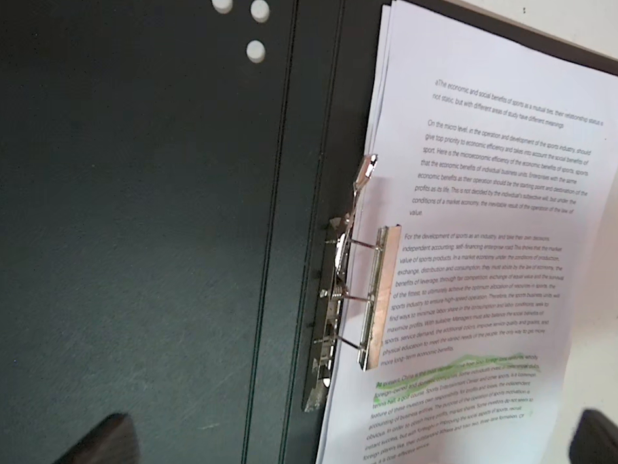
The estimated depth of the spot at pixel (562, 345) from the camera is 13.6 inches.
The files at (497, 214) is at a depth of 10.6 inches.
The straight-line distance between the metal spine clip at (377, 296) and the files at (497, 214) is 4.2 inches.
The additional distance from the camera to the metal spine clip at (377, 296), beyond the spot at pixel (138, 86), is 2.2 inches.
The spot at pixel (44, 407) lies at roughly 7.3 inches from the camera.
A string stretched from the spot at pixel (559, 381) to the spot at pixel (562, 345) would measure 1.4 inches.
